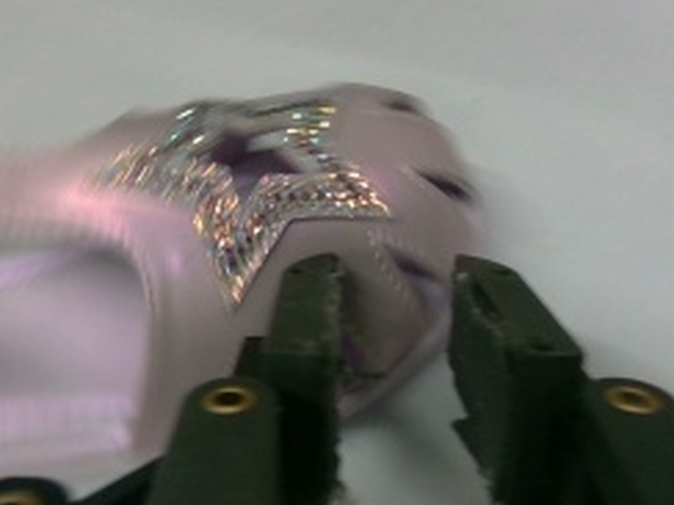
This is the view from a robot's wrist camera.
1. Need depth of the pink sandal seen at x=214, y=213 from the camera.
Close to 0.121 meters.
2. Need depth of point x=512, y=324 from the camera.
Close to 0.079 meters.
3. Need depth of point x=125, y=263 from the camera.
Close to 0.140 meters.
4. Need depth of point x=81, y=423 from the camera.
Close to 0.123 meters.
